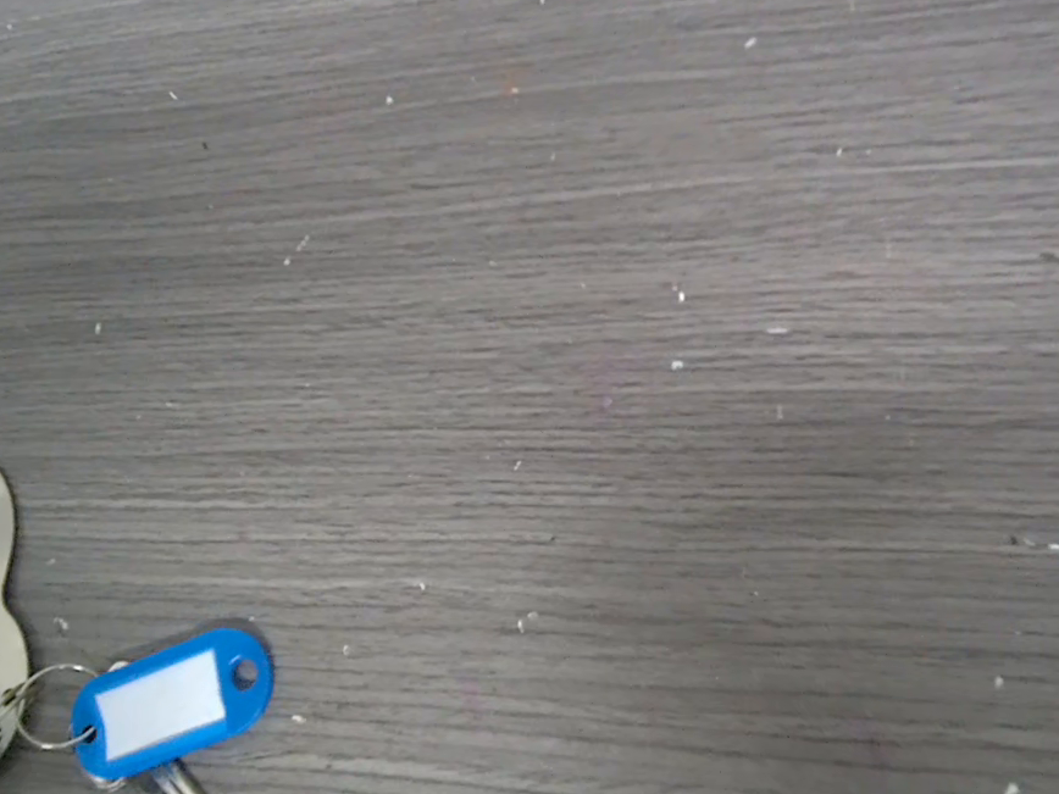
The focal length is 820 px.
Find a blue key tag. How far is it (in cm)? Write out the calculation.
Pixel: (188, 695)
Opposite edges: (79, 741), (271, 663)
Apparent size = √((271 - 79)² + (741 - 663)²) = 207 px
Actual size ≈ 4.8 cm
Distance = focal length × actual size / apparent size = 820 × 4.8 / 207 = 19.0 cm
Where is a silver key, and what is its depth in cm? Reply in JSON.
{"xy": [172, 782], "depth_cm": 18.1}
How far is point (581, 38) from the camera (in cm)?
19.6
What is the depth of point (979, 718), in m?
0.146
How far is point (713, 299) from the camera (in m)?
0.175
